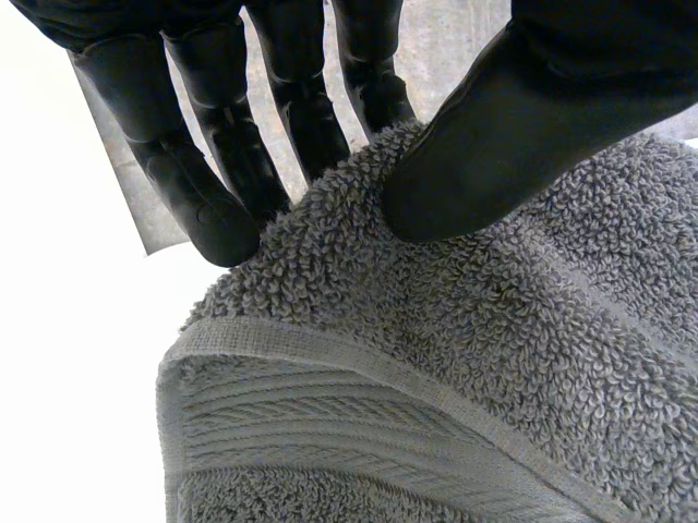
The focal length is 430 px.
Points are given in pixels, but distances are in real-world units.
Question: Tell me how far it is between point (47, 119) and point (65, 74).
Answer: Around 0.092 metres, point to point.

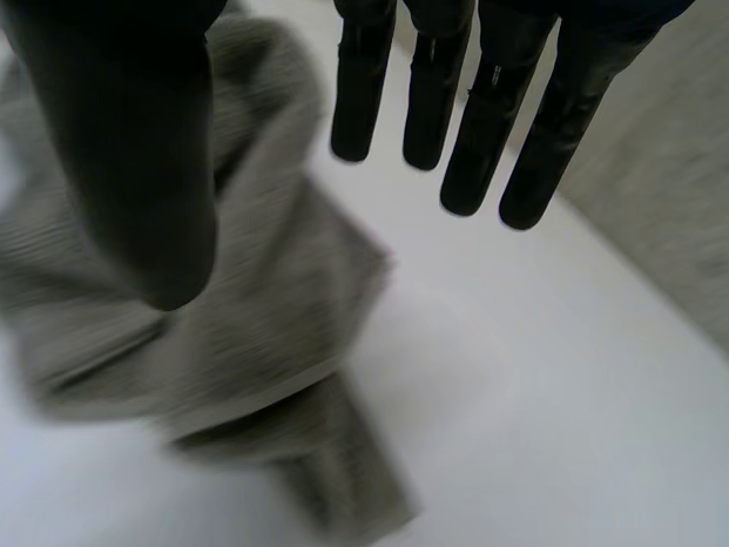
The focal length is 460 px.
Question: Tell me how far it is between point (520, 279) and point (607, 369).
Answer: Around 0.125 metres, point to point.

